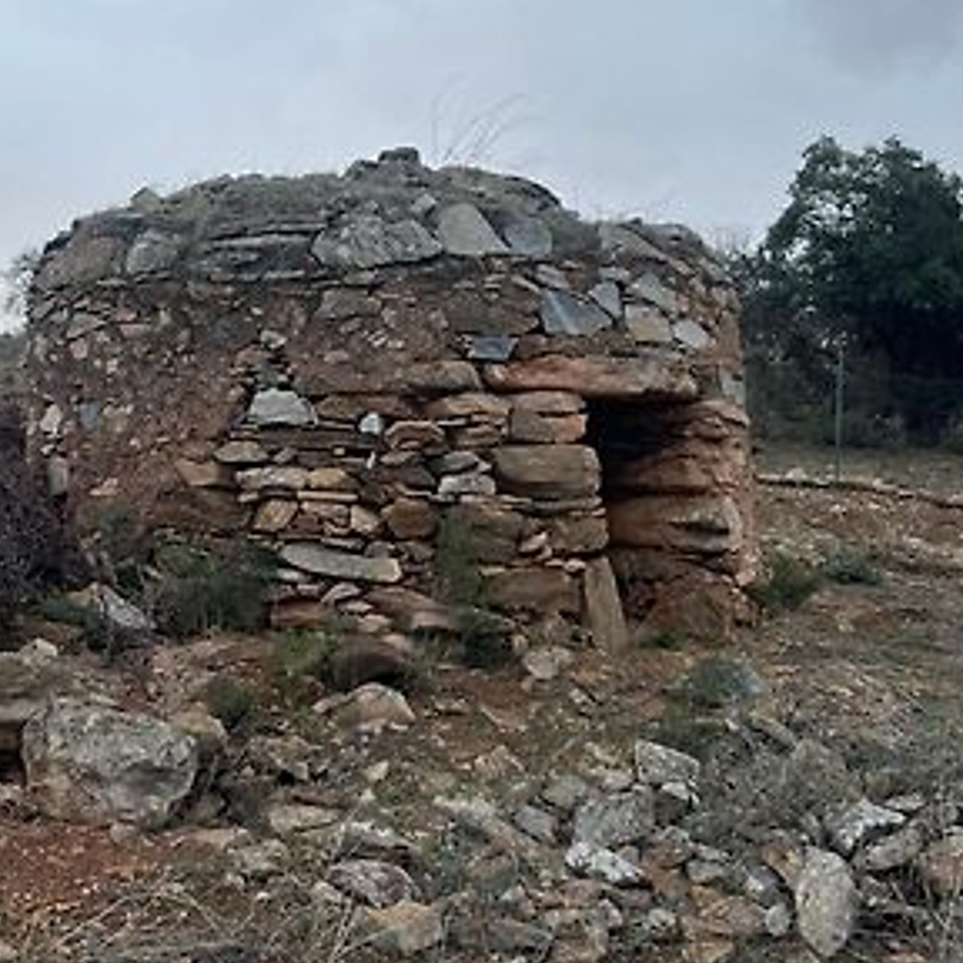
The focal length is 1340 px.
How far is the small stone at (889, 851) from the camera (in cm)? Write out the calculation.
Endpoints: (856, 867), (922, 835)
Physical size ≈ 18.4 cm
Apparent size = √((922 − 856)² + (867 − 835)²) = 73 px
Distance = focal length × physical size ÷ apparent size = 1340 × 18.4 ÷ 73 = 337.8 cm
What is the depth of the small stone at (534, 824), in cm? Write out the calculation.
Endpoints: (512, 812), (556, 838)
Physical size ≈ 13.9 cm
Apparent size = √((556 − 512)² + (838 − 812)²) = 51 px
Distance = focal length × physical size ÷ apparent size = 1340 × 13.9 ÷ 51 = 365.2 cm
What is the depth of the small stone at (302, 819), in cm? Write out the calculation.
Endpoints: (266, 822), (339, 818)
Physical size ≈ 19.4 cm
Apparent size = √((339 − 266)² + (822 − 818)²) = 73 px
Distance = focal length × physical size ÷ apparent size = 1340 × 19.4 ÷ 73 = 356.1 cm
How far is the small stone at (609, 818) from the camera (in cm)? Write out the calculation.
Endpoints: (572, 827), (656, 813)
Physical size ≈ 22.8 cm
Apparent size = √((656 − 572)² + (827 − 813)²) = 85 px
Distance = focal length × physical size ÷ apparent size = 1340 × 22.8 ÷ 85 = 359.4 cm
